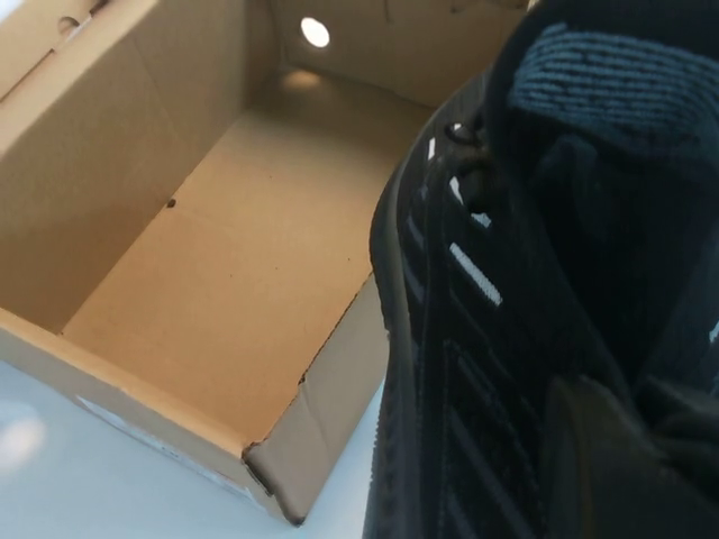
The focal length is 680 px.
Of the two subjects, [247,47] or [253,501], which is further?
[247,47]

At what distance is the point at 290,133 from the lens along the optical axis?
518mm

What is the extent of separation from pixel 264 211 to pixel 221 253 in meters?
0.043

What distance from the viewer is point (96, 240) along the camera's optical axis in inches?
17.54

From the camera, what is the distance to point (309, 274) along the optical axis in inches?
17.74

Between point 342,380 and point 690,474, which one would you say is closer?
point 690,474

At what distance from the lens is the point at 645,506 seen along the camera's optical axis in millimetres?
73

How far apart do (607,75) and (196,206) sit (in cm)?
38.8

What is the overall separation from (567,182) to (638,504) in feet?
0.289

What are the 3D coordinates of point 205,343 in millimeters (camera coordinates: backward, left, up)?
(-430, 95, -37)

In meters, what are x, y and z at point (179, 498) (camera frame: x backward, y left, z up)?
(-0.384, 0.099, -0.120)

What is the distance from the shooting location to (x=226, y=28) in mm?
482

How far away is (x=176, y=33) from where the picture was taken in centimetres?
44.4

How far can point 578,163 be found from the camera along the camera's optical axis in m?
0.145

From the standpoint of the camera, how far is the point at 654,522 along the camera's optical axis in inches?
2.73

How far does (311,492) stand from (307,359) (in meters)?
0.086

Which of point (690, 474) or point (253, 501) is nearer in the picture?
point (690, 474)

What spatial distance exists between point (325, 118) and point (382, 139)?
5.0cm

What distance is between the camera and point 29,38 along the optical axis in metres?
0.551

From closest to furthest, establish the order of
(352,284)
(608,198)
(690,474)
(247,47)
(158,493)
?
(690,474), (608,198), (158,493), (352,284), (247,47)

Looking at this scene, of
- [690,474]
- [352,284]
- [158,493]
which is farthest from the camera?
[352,284]

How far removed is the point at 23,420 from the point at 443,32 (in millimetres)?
363

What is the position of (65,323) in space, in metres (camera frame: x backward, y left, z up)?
(-0.445, 0.188, -0.025)
